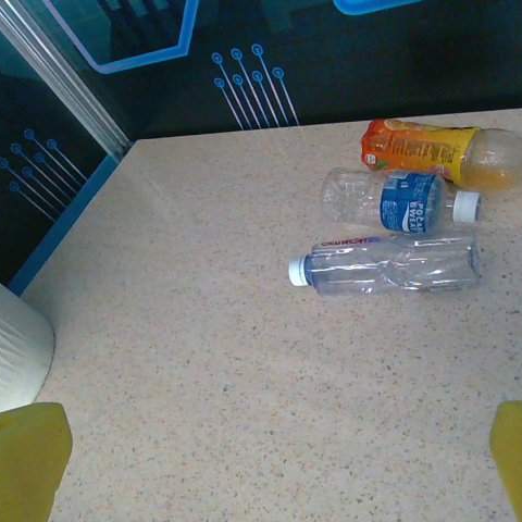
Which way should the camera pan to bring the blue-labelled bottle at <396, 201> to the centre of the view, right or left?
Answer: right
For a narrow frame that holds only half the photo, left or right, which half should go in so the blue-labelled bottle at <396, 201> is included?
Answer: right
